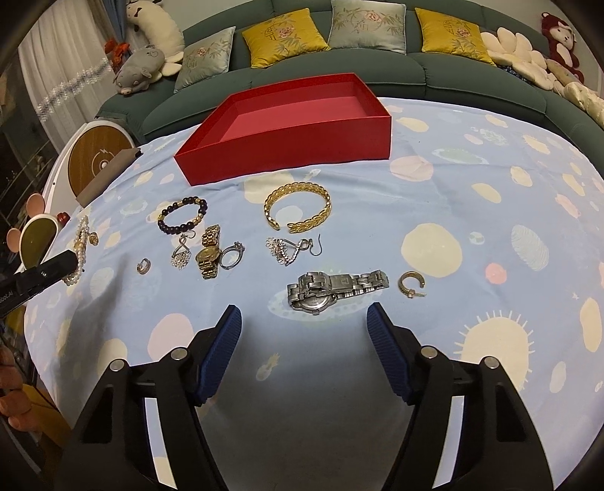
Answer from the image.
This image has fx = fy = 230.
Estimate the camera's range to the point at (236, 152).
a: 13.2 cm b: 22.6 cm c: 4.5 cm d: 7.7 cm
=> b
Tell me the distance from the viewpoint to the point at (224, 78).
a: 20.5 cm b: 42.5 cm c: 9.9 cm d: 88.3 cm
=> d
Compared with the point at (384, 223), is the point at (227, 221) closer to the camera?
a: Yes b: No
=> b
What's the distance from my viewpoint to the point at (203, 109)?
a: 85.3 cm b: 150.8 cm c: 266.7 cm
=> a
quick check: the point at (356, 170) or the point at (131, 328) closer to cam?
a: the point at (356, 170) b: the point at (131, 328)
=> b
